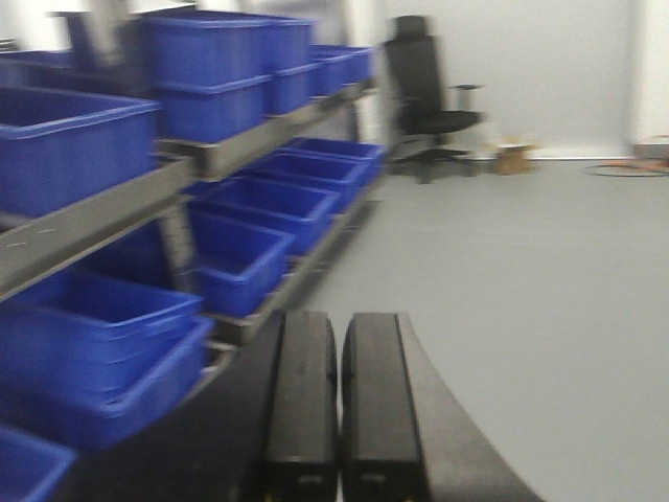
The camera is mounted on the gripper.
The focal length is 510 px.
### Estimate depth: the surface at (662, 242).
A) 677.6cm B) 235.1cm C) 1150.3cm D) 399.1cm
B

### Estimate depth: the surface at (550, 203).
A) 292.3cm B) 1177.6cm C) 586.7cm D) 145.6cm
A

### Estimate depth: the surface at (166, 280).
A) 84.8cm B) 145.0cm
B

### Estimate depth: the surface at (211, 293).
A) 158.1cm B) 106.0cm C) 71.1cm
A

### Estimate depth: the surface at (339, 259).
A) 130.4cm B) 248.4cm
B

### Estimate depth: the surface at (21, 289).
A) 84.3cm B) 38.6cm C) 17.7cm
A

